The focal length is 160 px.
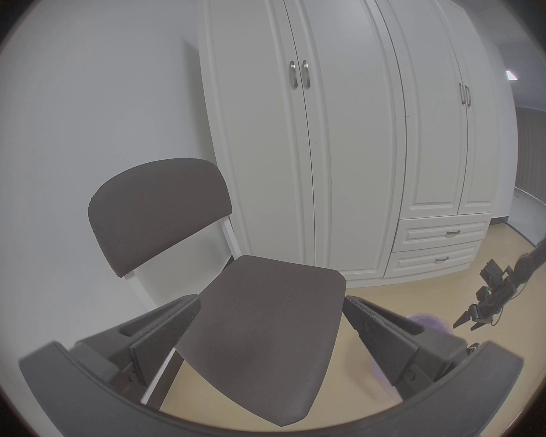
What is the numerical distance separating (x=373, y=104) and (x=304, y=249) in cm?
69.2

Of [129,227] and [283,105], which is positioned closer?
[129,227]

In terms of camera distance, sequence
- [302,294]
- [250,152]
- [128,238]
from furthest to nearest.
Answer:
[250,152] > [302,294] > [128,238]

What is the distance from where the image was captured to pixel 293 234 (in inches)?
29.01

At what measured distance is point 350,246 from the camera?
716 mm

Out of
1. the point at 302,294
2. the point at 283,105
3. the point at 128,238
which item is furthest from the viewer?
the point at 283,105

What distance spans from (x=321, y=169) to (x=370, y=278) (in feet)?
2.210

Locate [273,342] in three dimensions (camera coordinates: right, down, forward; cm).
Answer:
(0.1, 24.2, 25.9)

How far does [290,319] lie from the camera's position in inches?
11.96

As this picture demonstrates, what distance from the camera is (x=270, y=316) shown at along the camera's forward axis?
1.043ft

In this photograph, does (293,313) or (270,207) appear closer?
(293,313)

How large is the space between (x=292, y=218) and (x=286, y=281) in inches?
13.42

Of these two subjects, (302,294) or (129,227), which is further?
(302,294)

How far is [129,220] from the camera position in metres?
0.255

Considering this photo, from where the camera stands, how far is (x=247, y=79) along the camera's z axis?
1.597 ft

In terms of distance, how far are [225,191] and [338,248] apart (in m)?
0.578

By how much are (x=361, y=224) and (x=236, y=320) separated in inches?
24.66

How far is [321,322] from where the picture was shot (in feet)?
0.950

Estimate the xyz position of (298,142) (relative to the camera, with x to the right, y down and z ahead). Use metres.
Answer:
(0.098, -0.289, 0.566)

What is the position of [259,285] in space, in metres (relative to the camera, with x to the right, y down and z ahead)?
(-0.037, 0.183, 0.412)

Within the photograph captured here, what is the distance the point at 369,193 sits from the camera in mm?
596

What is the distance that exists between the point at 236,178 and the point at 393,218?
73.3 cm

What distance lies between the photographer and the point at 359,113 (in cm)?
47.8
